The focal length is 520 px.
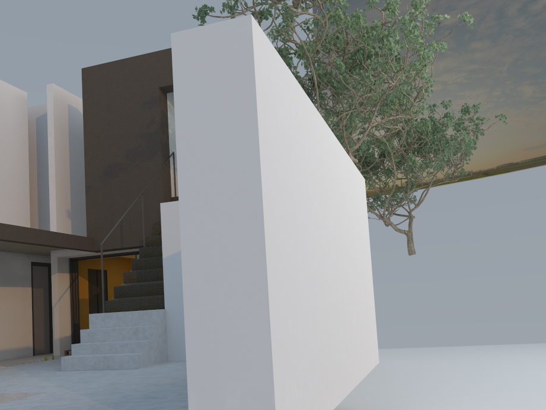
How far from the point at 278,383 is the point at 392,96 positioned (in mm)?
7821

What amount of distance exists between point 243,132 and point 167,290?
493cm

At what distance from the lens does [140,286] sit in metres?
7.93

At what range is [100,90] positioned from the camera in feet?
35.6

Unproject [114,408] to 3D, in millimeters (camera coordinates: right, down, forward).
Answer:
(-1177, 1500, 3755)

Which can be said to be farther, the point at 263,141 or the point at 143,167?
the point at 143,167

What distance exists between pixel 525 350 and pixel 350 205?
9111 millimetres

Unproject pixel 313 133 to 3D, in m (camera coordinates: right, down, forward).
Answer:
(0.32, -0.55, 4.14)

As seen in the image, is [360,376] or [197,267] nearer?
[197,267]

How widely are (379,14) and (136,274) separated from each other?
17402mm

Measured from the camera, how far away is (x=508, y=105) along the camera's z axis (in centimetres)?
1848

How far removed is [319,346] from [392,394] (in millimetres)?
4702

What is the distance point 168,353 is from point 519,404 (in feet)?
15.3

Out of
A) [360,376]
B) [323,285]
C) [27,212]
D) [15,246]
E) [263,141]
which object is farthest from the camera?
[27,212]

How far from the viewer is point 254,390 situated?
2.59m

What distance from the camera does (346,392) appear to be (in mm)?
4271

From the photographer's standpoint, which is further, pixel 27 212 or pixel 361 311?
pixel 27 212

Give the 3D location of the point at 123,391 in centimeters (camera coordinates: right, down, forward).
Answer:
(-134, 167, 455)

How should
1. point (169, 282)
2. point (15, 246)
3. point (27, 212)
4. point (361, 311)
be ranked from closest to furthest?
point (361, 311)
point (169, 282)
point (15, 246)
point (27, 212)

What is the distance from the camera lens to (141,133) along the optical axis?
1039cm

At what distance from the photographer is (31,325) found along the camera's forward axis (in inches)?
435

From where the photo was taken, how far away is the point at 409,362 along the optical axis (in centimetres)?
1130

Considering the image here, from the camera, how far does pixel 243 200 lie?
2.78m
